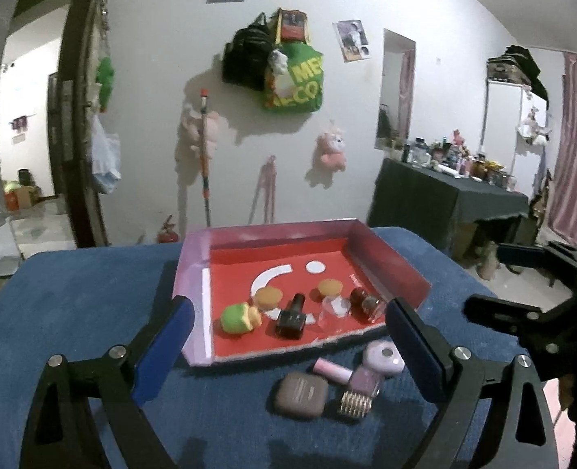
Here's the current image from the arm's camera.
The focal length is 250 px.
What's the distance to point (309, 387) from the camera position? Roughly 21 cm from the viewpoint.
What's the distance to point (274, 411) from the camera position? Roughly 20 cm from the viewpoint.
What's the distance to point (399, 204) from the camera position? Roughly 147 cm from the viewpoint.
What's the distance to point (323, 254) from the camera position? Roughly 46 cm from the viewpoint.
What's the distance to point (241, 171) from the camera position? Roughly 138 cm from the viewpoint.
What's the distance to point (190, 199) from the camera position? Roughly 137 cm from the viewpoint.
